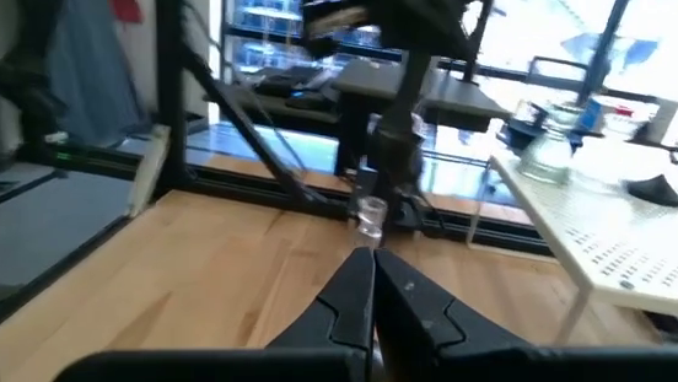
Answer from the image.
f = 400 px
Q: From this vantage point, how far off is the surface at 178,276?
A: 46.6 centimeters
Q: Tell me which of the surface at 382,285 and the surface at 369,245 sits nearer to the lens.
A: The surface at 382,285
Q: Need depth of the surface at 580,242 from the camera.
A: 35.6 centimeters
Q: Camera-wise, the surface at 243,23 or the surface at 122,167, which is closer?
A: The surface at 122,167
